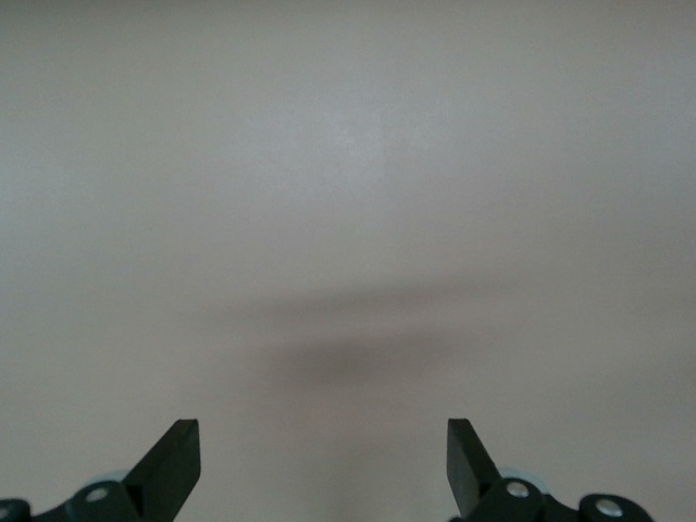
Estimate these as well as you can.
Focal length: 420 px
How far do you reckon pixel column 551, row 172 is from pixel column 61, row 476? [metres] Close to 0.812 metres.
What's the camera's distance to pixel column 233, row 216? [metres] That's 0.554 metres.
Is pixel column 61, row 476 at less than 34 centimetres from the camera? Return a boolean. false
